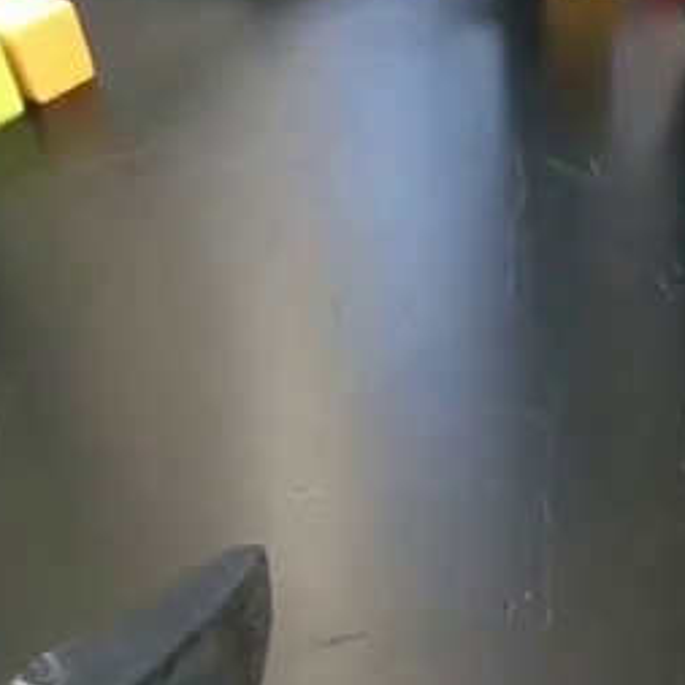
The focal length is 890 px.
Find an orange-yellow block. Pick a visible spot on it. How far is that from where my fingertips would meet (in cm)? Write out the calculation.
Where the fingertips would meet: at (541, 598), depth ≈ 10.9 cm
Orange-yellow block: at (31, 17), depth ≈ 32.9 cm
Forward = object depth − fingertip depth = 32.9 − 10.9 = 22.0 cm
Right of the fingertips ≈ -16.9 cm
Down from the fingertips ≈ -17.9 cm
Straight-line distance = √(forward² + right² + down²) = √(22.0² + (-16.9)² + (-17.9)²) = 33.0 cm
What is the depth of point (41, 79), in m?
0.34
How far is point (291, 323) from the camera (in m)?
0.26
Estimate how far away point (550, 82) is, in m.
0.36
